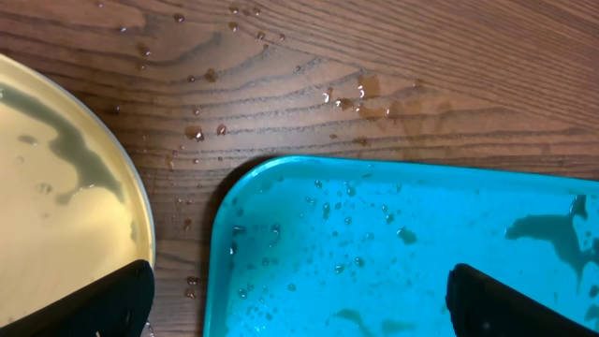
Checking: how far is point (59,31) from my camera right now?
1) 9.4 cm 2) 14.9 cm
2

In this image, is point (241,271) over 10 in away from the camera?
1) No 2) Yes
1

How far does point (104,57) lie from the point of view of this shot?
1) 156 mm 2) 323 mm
1

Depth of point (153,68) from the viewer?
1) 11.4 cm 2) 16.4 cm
2

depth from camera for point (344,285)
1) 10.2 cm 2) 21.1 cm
2

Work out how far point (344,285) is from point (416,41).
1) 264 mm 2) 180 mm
2

